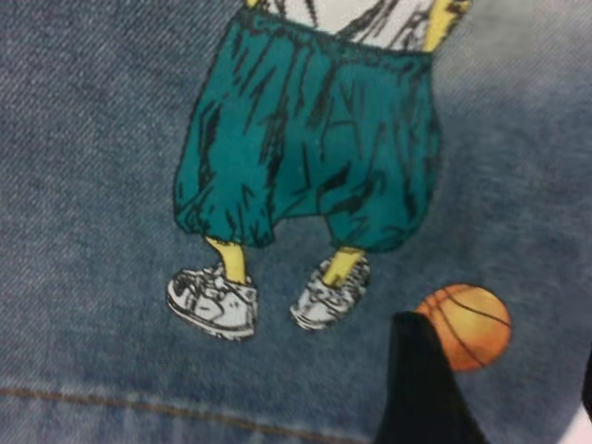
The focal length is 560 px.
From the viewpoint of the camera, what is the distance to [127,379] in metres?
0.159

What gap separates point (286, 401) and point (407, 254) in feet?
0.183

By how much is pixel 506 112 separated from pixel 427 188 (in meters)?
0.027

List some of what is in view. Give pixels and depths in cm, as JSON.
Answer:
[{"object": "ball", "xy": [467, 326], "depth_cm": 16.0}]

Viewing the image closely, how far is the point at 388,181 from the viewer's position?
14.2 cm

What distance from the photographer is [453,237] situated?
150 mm

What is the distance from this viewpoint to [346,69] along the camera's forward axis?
137 mm

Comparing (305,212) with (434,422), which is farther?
(305,212)

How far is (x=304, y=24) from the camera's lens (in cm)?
13.3

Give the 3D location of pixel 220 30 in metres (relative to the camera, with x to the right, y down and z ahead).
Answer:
(-0.019, -0.045, 0.130)

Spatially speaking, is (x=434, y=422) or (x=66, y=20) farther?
(x=66, y=20)

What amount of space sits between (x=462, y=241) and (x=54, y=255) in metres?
0.105

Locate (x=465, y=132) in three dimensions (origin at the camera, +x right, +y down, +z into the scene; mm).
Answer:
(41, -24, 143)

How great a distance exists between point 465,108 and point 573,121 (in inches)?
1.14

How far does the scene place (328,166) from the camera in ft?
0.459

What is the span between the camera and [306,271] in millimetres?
153

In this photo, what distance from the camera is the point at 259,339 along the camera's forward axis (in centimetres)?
15.8
